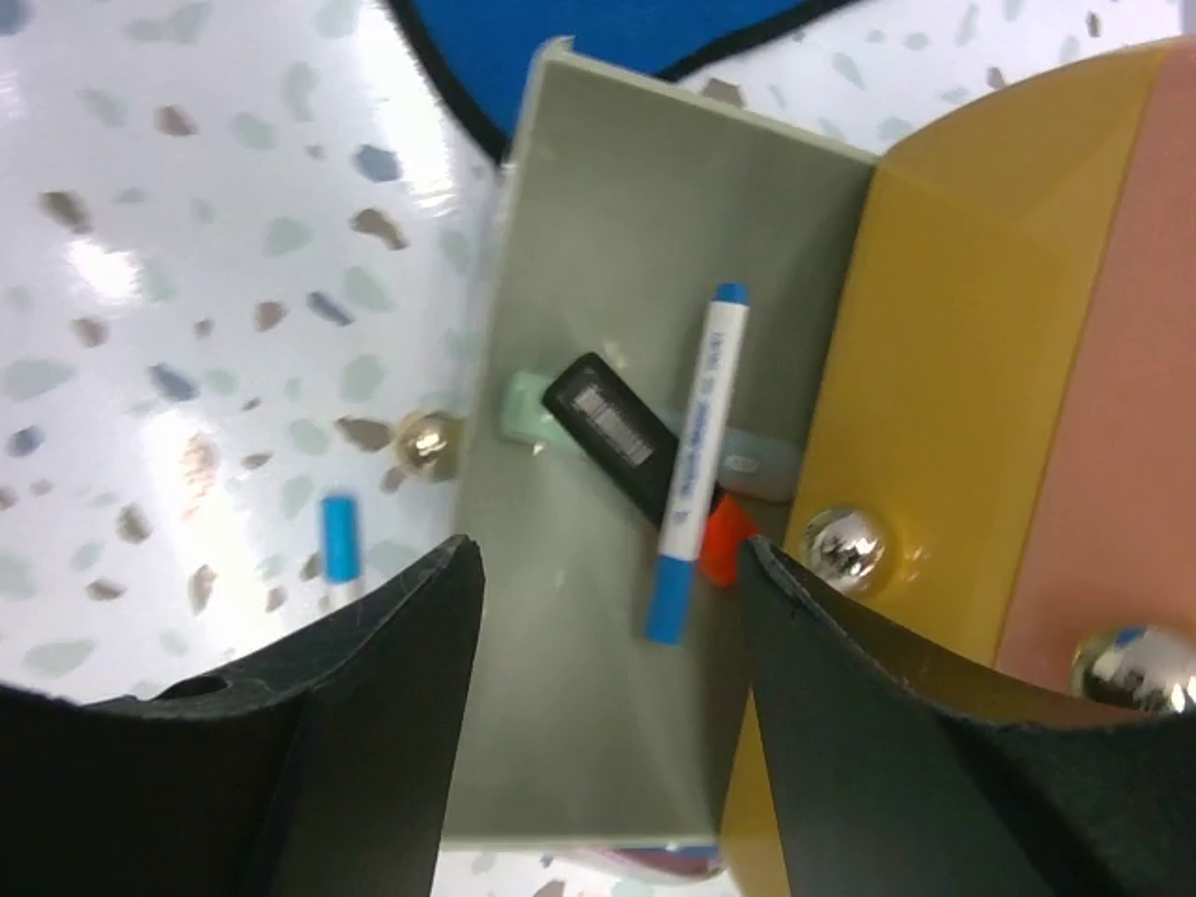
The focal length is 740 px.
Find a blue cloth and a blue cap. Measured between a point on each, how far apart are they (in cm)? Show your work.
Blue cloth: at (475, 45), depth ≈ 25.5 cm
Blue cap: at (339, 509), depth ≈ 26.9 cm
Gap across the image ≈ 17.1 cm
Depth gap = 26.9 - 25.5 = 1.4 cm
Distance = sqrt(gap across the image^2 + depth gap^2) = sqrt(17.1^2 + 1.4^2) = 17.2 cm
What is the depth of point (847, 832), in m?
0.079
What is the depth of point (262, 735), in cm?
5.8
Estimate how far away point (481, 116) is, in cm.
26.1
